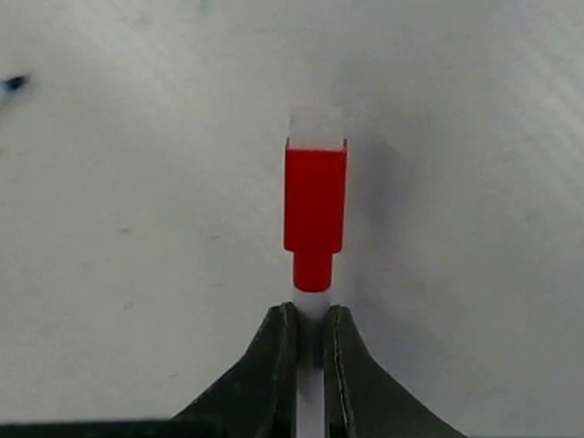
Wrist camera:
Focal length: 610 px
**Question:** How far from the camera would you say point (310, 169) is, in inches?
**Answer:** Maybe 4.9 inches.

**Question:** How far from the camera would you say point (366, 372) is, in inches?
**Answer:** Maybe 3.8 inches.

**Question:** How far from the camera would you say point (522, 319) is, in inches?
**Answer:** Maybe 6.2 inches.

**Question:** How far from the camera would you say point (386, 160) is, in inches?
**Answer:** Maybe 6.1 inches.

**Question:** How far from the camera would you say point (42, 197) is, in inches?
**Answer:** Maybe 7.2 inches.

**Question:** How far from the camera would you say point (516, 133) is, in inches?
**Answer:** Maybe 5.7 inches.

